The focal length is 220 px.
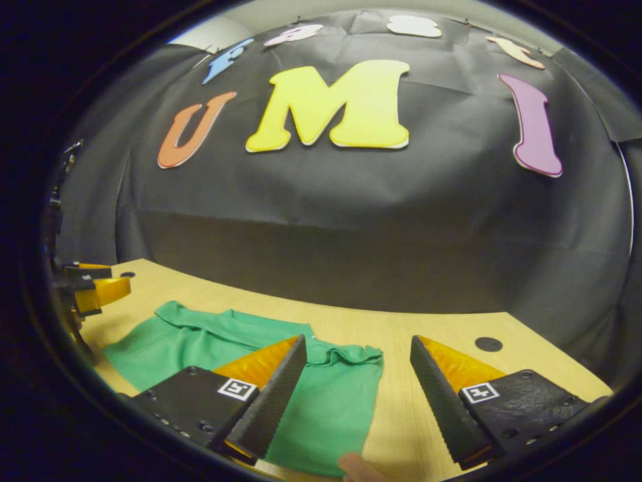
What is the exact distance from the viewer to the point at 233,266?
45.2 cm

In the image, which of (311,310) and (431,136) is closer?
(431,136)

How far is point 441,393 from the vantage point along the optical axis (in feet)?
0.206

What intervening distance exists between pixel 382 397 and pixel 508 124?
0.569 m

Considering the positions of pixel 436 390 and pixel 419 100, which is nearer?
pixel 436 390

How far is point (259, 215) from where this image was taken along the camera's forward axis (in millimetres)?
407

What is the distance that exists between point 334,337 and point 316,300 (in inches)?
4.84

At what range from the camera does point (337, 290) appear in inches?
16.10

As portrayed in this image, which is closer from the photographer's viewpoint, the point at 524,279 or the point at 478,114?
the point at 478,114

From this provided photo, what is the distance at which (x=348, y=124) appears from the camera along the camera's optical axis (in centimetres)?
36.1

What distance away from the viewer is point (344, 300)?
1.355 feet

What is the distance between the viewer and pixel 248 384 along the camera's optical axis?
0.072 m

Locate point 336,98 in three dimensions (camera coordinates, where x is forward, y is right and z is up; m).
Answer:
(0.368, 0.013, 0.353)

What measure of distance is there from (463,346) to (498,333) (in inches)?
3.95

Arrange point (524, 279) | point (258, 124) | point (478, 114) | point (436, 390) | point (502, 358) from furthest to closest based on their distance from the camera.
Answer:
point (258, 124) → point (524, 279) → point (478, 114) → point (502, 358) → point (436, 390)

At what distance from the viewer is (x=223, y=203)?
0.430m

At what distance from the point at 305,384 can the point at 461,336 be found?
28.1 centimetres

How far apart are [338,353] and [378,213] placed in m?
0.257

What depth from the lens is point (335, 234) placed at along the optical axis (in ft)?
1.241

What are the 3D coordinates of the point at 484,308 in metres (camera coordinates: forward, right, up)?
(0.347, 0.352, -0.172)

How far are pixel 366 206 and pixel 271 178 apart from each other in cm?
19.7

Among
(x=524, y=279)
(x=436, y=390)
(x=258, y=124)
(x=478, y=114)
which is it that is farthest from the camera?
(x=258, y=124)

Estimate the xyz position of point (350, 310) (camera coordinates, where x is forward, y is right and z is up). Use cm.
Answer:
(40.8, 5.5, -15.8)
